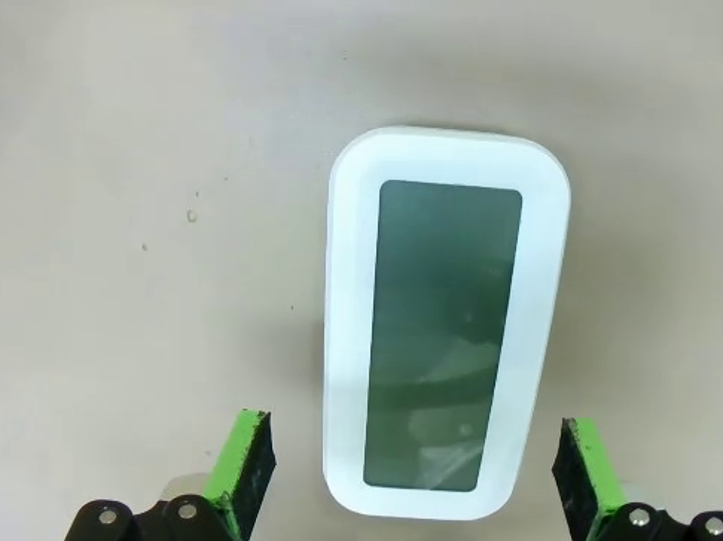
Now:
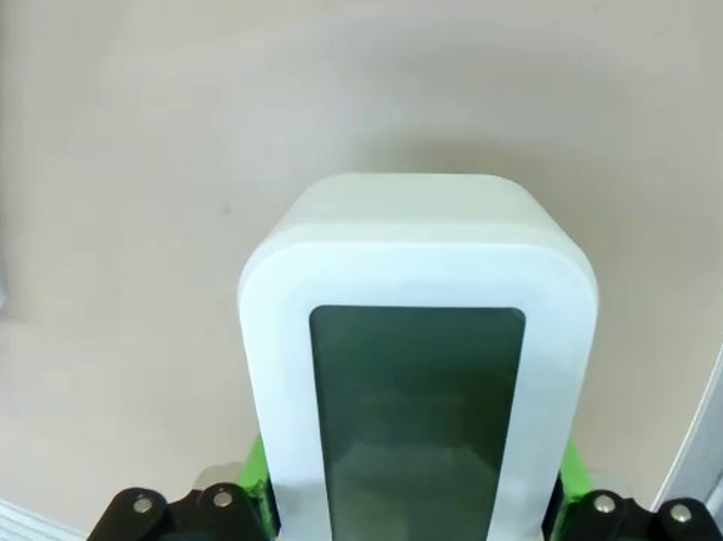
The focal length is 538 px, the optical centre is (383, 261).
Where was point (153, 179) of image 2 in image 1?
[101, 173]
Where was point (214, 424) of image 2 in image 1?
[177, 475]
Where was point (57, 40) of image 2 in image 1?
out of view
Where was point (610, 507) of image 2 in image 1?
on the gripper
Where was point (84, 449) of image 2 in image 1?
[31, 485]
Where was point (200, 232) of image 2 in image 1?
[156, 245]
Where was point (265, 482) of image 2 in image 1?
on the gripper
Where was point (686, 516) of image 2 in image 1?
on the gripper
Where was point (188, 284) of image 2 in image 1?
[142, 310]
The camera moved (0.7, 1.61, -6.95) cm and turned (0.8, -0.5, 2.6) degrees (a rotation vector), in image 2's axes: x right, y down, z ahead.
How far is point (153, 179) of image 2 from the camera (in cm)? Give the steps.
Match in image 1: (101, 173)
Lens distortion: too large to triangulate
Estimated depth: about 27.3 cm
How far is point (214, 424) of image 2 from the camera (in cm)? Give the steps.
Match in image 1: (177, 475)
Lens distortion: too large to triangulate
Estimated depth: about 31.9 cm
